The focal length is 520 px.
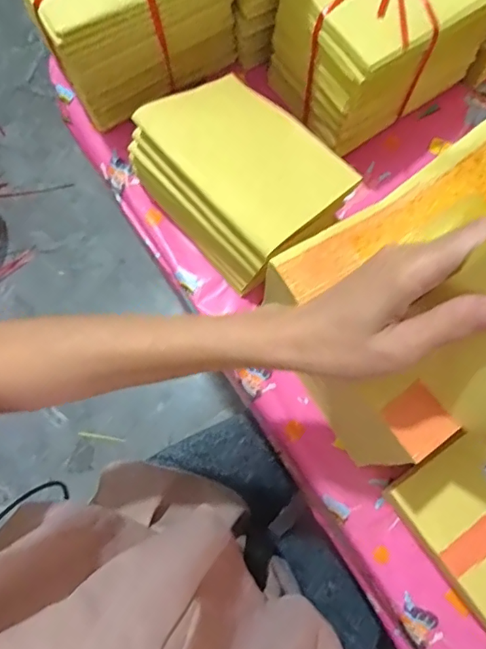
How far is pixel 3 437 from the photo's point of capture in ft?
4.02

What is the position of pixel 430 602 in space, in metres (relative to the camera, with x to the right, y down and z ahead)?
(0.159, 0.235, 0.430)

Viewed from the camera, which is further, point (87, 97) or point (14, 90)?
point (14, 90)

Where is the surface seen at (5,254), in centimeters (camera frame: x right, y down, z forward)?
(-60.0, -17.6, 132.1)

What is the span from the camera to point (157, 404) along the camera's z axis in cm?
120.2

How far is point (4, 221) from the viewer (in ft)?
4.35

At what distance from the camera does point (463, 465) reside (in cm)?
41.4

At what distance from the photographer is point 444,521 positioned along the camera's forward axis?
0.41m

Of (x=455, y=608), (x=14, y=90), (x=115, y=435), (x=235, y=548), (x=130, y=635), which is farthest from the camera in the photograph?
(x=14, y=90)

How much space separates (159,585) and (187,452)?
0.36m

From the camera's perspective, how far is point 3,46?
142.5 centimetres

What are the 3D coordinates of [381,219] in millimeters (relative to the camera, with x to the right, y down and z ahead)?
(102, -77, 377)

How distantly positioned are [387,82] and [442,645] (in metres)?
0.48

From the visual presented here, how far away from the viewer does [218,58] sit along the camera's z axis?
0.53m

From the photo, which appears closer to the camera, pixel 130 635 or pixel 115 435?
pixel 130 635

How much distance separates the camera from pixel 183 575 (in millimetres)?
289

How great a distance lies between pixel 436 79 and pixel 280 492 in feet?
1.63

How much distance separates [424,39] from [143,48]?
0.24 metres

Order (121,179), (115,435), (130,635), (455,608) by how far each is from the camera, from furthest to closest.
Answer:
(115,435)
(121,179)
(455,608)
(130,635)

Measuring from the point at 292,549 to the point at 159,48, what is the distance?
0.57 m

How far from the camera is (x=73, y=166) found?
1.36 m

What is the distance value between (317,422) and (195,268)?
188mm

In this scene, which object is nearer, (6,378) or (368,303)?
(368,303)
